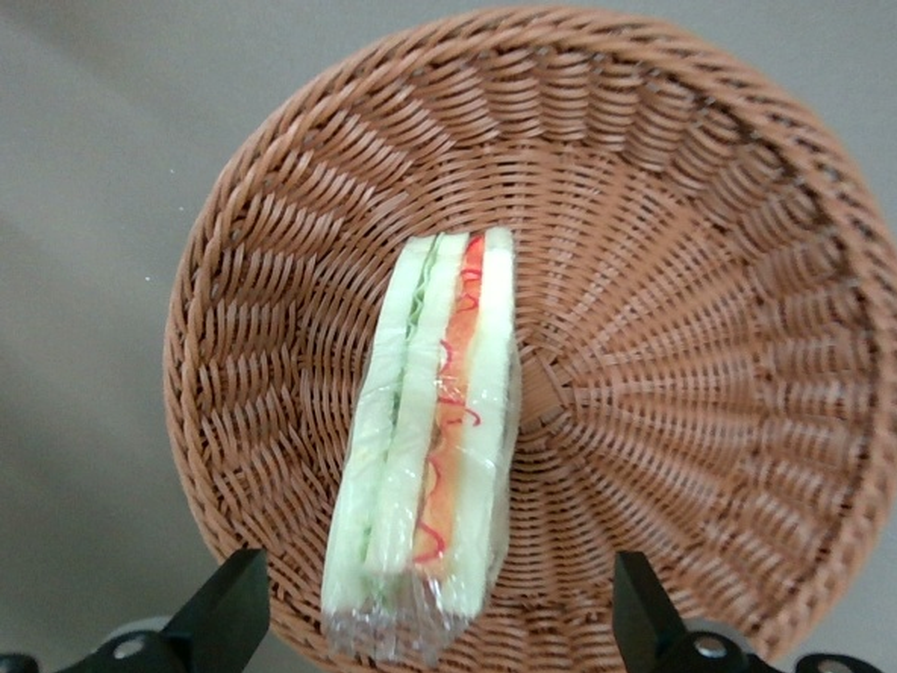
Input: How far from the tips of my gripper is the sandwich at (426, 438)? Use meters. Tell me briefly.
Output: 0.040 meters, roughly.
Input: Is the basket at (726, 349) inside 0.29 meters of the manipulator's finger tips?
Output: Yes.
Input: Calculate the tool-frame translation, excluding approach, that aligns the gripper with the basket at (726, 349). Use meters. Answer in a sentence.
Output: You'd move 0.118 meters to the right and 0.046 meters up.
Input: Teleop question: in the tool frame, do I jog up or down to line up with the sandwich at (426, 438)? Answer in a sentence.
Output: The gripper should go up.
